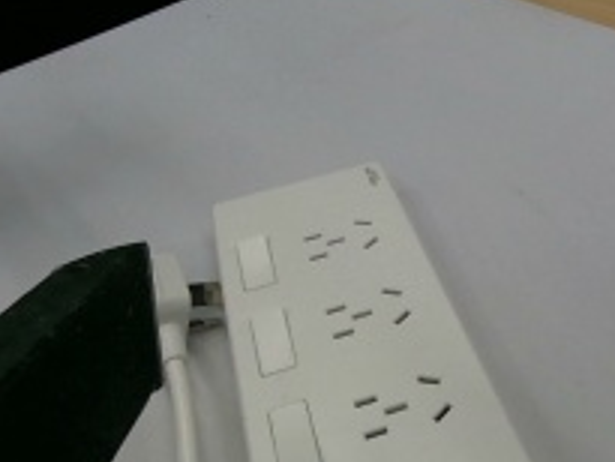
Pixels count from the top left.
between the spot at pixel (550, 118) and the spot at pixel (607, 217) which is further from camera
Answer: the spot at pixel (550, 118)
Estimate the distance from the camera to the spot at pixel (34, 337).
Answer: 0.074 m
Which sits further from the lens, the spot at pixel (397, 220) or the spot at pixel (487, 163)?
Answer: the spot at pixel (487, 163)
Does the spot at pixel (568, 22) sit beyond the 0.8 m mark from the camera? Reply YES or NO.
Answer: NO
